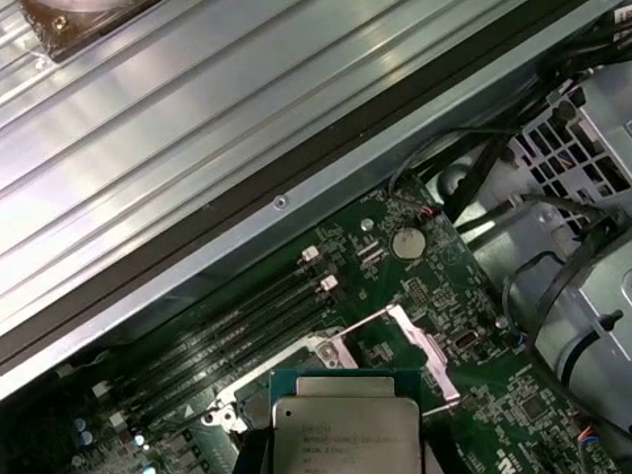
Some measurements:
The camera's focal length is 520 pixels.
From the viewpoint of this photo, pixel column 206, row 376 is 0.32 m away.
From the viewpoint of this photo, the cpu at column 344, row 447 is 0.15 m away.
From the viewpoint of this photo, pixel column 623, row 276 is 0.24 m away.
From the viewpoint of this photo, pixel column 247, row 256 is 0.29 m away.
